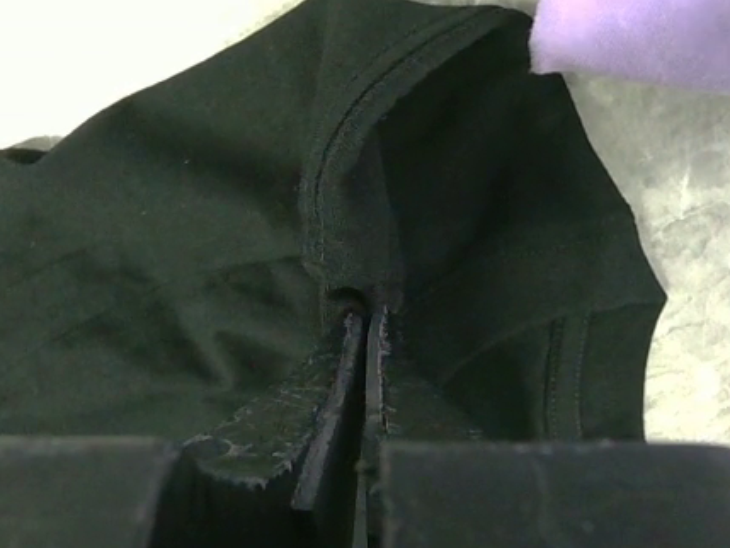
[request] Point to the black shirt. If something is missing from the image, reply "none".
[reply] (174,262)
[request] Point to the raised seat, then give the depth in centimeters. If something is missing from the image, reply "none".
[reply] none
